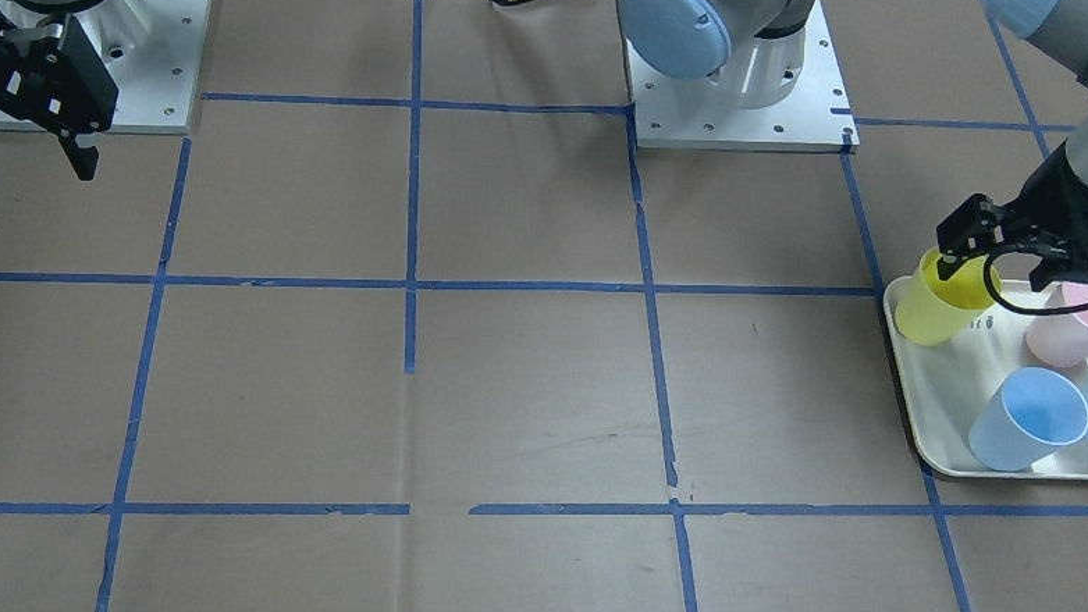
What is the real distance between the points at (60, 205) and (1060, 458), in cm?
100.5
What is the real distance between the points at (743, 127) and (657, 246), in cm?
19.6
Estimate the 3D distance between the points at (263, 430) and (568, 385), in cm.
28.6
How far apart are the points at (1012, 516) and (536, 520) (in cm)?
43.0
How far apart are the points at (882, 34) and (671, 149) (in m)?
0.341
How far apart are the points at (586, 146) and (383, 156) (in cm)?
22.4
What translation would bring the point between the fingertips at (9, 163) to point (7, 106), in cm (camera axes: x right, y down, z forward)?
3.2, -1.6, -6.7
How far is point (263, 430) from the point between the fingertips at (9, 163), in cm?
37.5
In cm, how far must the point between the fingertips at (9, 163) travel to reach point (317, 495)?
39.7
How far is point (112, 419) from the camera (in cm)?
88.0
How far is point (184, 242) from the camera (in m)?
0.987
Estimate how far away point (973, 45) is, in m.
1.177
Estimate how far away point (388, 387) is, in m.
0.909
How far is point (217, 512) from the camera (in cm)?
84.3
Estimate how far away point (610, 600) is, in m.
0.822
